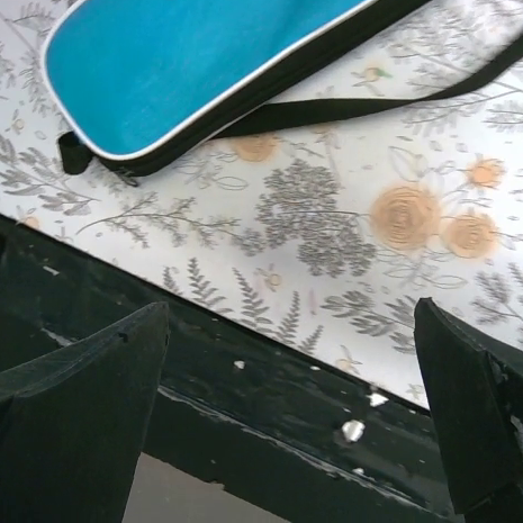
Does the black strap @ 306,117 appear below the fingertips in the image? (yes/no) No.
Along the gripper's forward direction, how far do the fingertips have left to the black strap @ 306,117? 15.8 cm.
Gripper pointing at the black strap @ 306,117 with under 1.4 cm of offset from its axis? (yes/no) No.
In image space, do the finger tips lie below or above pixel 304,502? Above.
